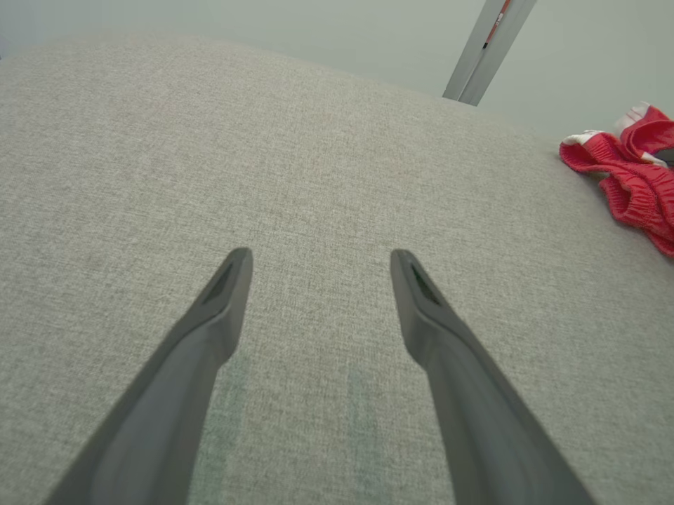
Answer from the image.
[request] What's the z-distance of the spot at x=64, y=409 from the camera? In millimeters, please.
[reply] 111
[request] Need depth of the spot at x=1, y=81 from the camera. In millimeters, please.
[reply] 223
[request] Compute the norm of the vector from the spot at x=366, y=41 to the spot at x=489, y=170. In millimeters, please.
[reply] 485
[request] How far away from the viewer does the spot at x=669, y=266 sit? In millimeters, please.
[reply] 246
[request] Next: the spot at x=90, y=338 or the spot at x=489, y=170, which is closer to the camera?
[reply] spot at x=90, y=338
[request] Work out how far the spot at x=366, y=41 is from the camera's viewpoint. In millimeters, please.
[reply] 623
[request] Guess how far the spot at x=466, y=300 is from the lens. In millimeters, please.
[reply] 181
